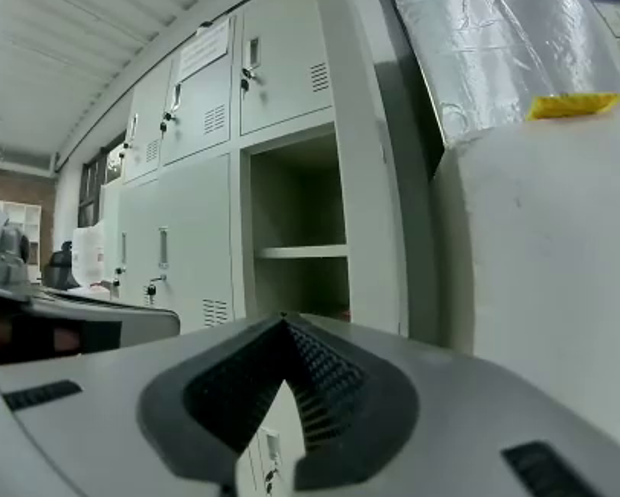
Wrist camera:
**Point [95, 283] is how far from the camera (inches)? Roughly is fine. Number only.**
54

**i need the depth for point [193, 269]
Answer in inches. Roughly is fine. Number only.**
20

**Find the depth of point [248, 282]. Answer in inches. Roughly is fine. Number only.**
18

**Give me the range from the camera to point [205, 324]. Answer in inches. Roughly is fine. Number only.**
20

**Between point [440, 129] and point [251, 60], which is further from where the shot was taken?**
point [251, 60]

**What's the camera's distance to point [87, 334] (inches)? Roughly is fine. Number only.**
4

